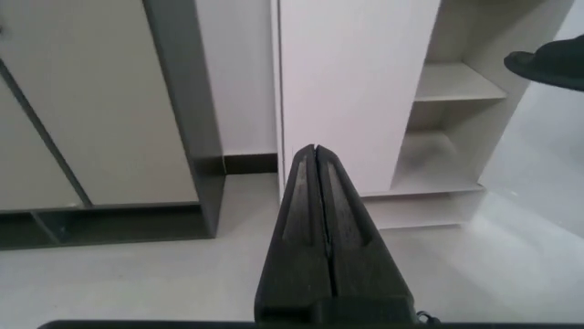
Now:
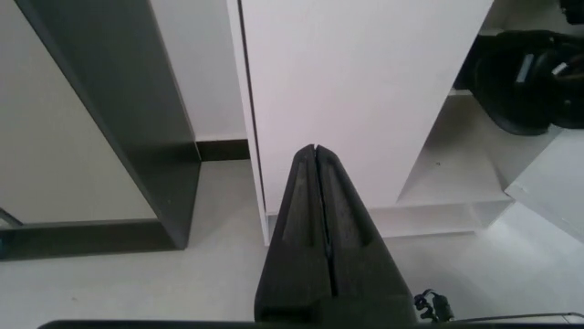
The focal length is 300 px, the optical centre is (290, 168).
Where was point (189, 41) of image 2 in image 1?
[227, 73]
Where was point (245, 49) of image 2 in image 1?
[280, 60]
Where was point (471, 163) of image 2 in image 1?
[449, 163]
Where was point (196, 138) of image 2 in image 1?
[224, 153]
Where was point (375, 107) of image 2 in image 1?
[365, 102]
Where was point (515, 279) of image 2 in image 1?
[497, 261]
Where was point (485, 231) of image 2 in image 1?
[469, 224]
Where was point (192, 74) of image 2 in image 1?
[227, 98]
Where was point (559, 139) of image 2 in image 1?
[506, 132]
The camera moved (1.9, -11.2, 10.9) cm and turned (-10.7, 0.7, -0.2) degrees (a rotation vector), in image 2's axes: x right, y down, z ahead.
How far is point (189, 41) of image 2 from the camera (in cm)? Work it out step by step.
Same point in image 1: (227, 73)
Lens distortion: small
With the camera's turn undone = (227, 73) rotated by (10.7, -0.7, 0.2) degrees = (218, 6)
Parallax in y = 6 - 41 = -35 px
Pixels from centre = 6 - 168 = -162 px
Depth = (focal length × move down - pixels from centre × move ahead) / parallax = (300 × (-11.2) - (-162) × 10.9) / (-35) = (-3360 - (-1765.8)) / (-35) = -1594.2 / (-35) = 45.5 cm
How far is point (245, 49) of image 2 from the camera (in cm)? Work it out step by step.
Same point in image 1: (280, 60)
Lens distortion: small
With the camera's turn undone = (280, 60) rotated by (10.7, -0.7, 0.2) degrees = (276, -9)
Parallax in y = -9 - 49 = -58 px
Pixels from centre = -9 - 168 = -177 px
Depth = (focal length × move down - pixels from centre × move ahead) / parallax = (300 × (-11.2) - (-177) × 10.9) / (-58) = (-3360 - (-1929.3)) / (-58) = -1430.7 / (-58) = 24.7 cm
